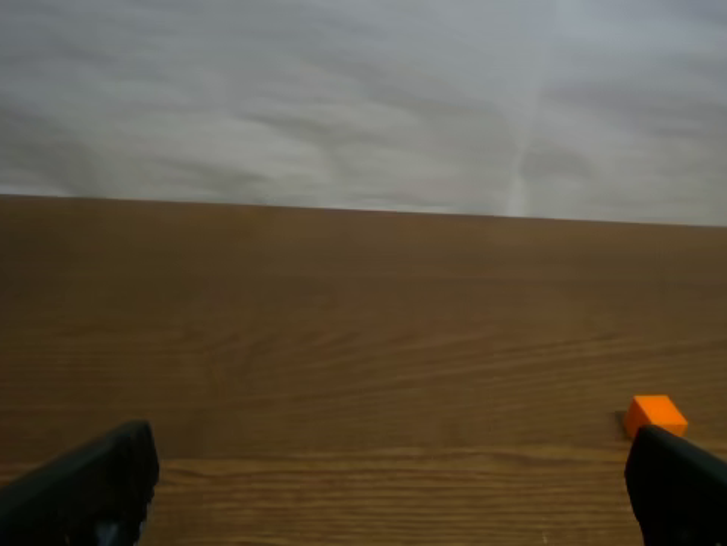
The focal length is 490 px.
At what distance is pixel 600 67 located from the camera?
575 mm

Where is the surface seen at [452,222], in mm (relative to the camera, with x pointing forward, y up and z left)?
(639, 66, -117)

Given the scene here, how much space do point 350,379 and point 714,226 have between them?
638 millimetres

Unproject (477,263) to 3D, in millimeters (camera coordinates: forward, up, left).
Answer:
(545, 11, -129)

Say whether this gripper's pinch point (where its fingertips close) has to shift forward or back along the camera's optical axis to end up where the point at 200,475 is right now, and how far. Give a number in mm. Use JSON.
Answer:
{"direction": "forward", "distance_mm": 194}

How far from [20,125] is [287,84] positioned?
0.305 meters

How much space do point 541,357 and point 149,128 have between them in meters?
0.497

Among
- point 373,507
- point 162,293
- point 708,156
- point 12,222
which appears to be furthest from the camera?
point 708,156

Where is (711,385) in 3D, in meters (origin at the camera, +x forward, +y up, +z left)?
(0.385, -0.092, -0.285)

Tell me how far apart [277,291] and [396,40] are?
0.313 meters

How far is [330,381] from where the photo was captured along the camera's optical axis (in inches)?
14.34

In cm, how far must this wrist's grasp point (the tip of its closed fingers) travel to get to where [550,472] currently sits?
25.4

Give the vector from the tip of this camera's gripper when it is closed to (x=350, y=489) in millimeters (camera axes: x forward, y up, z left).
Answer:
(191, -91, 12)

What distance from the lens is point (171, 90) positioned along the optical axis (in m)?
0.562

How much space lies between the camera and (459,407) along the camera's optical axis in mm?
350

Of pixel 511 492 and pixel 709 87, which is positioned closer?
pixel 511 492

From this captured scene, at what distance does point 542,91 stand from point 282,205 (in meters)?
0.353

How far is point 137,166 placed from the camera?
23.72 inches

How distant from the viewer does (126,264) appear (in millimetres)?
488

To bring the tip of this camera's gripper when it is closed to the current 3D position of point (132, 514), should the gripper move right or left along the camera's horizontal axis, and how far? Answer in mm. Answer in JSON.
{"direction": "left", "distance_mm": 48}

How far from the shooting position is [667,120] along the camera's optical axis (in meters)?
0.614

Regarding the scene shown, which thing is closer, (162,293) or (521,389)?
(521,389)

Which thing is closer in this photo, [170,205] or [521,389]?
[521,389]

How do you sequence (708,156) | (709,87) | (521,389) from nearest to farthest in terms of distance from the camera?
(521,389) → (709,87) → (708,156)

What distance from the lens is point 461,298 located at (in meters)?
0.478

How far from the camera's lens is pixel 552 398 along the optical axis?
36.3cm

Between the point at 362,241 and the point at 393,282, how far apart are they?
0.093 metres
